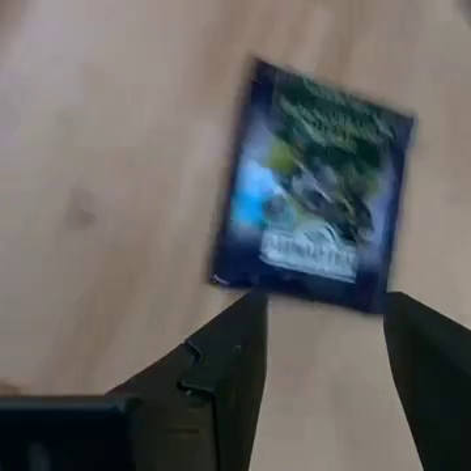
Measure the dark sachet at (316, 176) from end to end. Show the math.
Real size ≈ 7.7 cm
Endpoints: (294, 295), (334, 87)
Size in the image = sqrt((334 - 294)^2 + (295 - 87)^2) = 212 px
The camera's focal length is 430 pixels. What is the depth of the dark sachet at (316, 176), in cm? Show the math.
Depth = focal length * real size / size in the image = 430 * 7.7 / 212 = 15.6 cm
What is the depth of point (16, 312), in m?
0.118
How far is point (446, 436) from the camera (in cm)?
7.4
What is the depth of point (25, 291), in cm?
11.9
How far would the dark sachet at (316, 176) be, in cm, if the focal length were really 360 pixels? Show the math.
Depth = focal length * real size / size in the image = 360 * 7.7 / 212 = 13.1 cm
